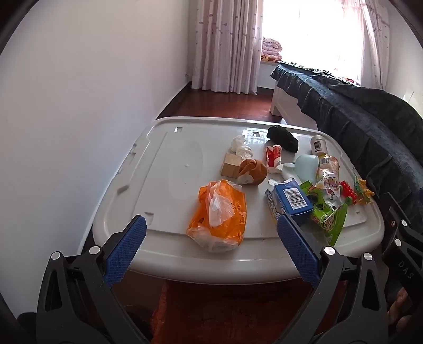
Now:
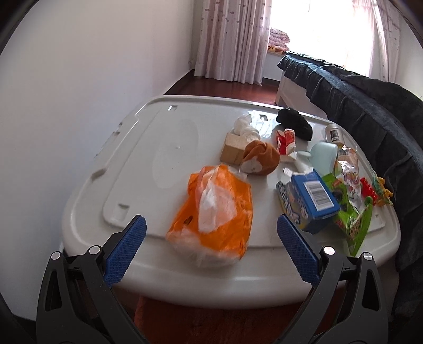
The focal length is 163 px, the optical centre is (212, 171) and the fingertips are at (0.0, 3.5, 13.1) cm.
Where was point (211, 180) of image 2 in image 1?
[215, 192]
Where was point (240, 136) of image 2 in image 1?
[236, 155]
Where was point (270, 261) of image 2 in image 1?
[262, 248]
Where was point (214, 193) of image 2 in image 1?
[218, 200]
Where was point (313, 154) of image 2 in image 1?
[297, 165]
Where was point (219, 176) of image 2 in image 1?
[221, 188]
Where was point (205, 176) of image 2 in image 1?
[211, 188]
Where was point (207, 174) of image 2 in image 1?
[212, 187]
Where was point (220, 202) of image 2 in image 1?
[223, 206]
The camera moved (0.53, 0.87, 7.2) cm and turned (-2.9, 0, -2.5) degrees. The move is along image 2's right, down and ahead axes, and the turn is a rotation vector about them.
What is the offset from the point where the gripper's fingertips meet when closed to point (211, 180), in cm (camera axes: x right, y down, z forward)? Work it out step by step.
In image 1: (215, 192)
Lens distortion: small
Without the rotation = (215, 192) rotated by (2.9, 0, 2.5) degrees = (214, 184)
Parallax in y = 184 − 180 = 4 px, too small to triangulate
Depth ≈ 15.7 cm
Right of the camera = (x − centre x) × depth / focal length = (211 − 212) × 15.7 / 163 = -0.1 cm
Down from the camera = (y − centre y) × depth / focal length = (180 − 171) × 15.7 / 163 = 0.9 cm
From the fingertips = (right, down, depth) − fingertips = (-0.1, 0.9, 15.7) − (0.0, 3.5, 13.1) = (-0.1, -2.6, 2.6) cm
Would the fingertips close on that exact spot? no
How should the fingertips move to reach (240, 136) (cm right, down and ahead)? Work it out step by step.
In image 1: (236, 155)
Lens distortion: small
Without the rotation = (236, 155) rotated by (2.9, 0, 2.5) degrees = (237, 148)
Parallax in y = 148 − 136 = 12 px
Pixels from centre = 148 − 171 = -23 px
Depth = (focal length × move down − pixels from centre × move ahead) / parallax = (163 × 0.87 − (-23) × 7.2) / 12 = (141.81 − (-165.6)) / 12 = 307.41 / 12 = 25.6 cm
Right of the camera ≈ 4.5 cm
Down from the camera ≈ -5.7 cm
From the fingertips = (right, down, depth) − fingertips = (4.5, -5.7, 25.6) − (0.0, 3.5, 13.1) = (4.5, -9.2, 12.5) cm
Would the fingertips close on that exact spot? no
